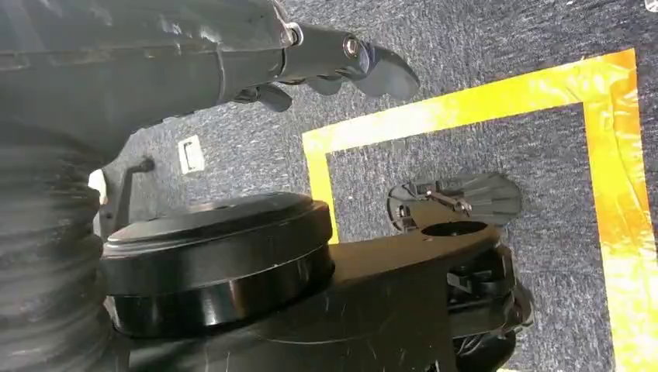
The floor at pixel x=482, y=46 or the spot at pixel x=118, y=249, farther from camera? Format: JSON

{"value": "floor at pixel x=482, y=46"}

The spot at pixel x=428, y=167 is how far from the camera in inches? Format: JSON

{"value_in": 24.7}

